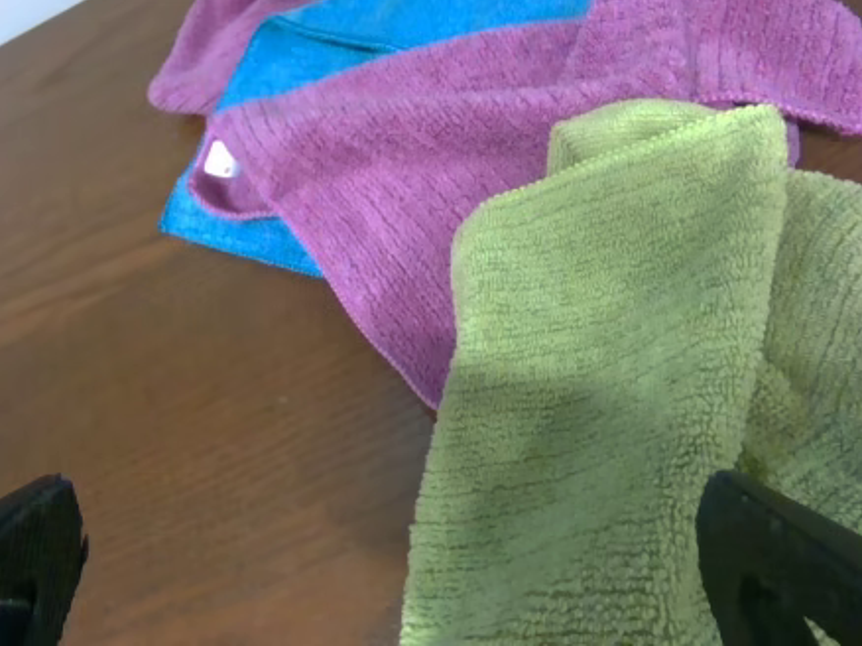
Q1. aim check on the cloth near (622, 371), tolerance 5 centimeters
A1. no

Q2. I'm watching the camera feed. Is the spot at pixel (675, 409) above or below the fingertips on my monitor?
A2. Above.

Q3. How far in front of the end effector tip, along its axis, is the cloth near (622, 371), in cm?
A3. Approx. 7.7 centimeters.

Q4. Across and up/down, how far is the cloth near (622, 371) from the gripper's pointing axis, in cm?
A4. Right 6.5 centimeters, down 2.1 centimeters.

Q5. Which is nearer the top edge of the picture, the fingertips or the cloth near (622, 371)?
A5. The cloth near (622, 371).

